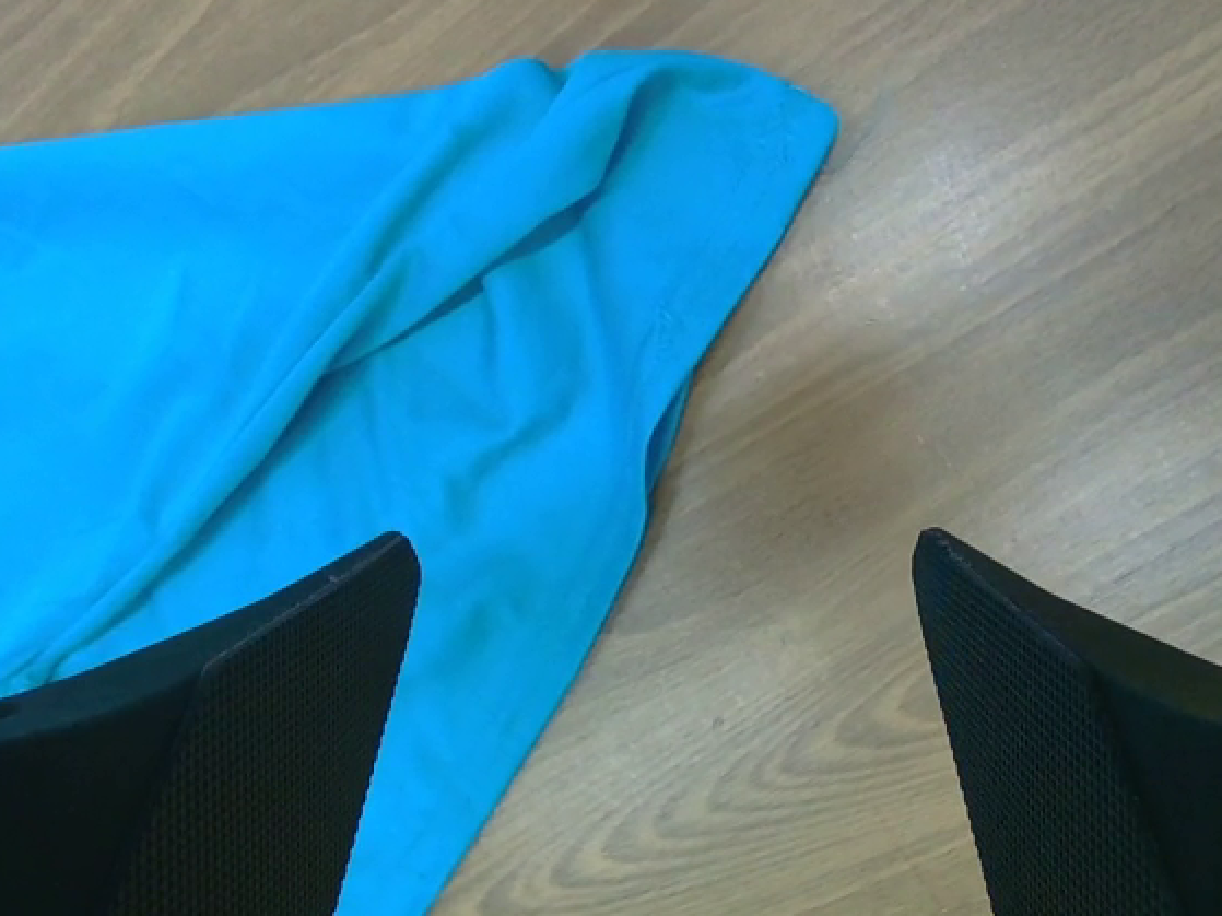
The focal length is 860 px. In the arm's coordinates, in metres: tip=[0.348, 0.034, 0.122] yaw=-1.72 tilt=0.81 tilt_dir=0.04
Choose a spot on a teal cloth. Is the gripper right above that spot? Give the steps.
Teal cloth: pixel (291, 335)
Going straight down, the gripper lands at: (745, 478)
Error right in the image ≈ -0.142 m
Error up in the image ≈ 0.044 m
Image right, in the arm's axes = (cos(yaw), sin(yaw)) = (cos(-1.72), sin(-1.72)) = (-0.149, -0.989)
Image up, in the arm's axes = (-sin(yaw), cos(yaw)) = (0.989, -0.149)
Move = error right · image right + error up · image up = -0.142 · (-0.149, -0.989) + 0.044 · (0.989, -0.149) = (0.065, 0.134) m
Goal = tip + move = (0.348, 0.034) + (0.065, 0.134) = (0.413, 0.168) m
Length of the move = √(0.065² + 0.134²) = 0.149 m
Lined up (within 0.02 m)? 0.149 ≥ 0.02, so no
